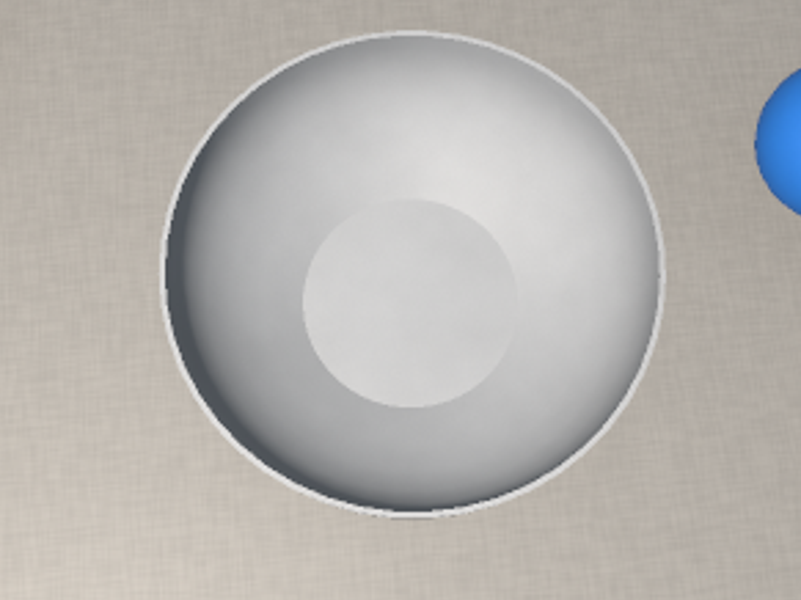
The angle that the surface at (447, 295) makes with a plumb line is 90°.
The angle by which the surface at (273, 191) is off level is 41°.
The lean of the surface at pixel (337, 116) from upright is 39°.
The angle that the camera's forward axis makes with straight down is 14°.
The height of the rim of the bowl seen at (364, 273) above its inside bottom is 6.0 centimeters.
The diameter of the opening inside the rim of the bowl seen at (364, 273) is 17.4 centimeters.
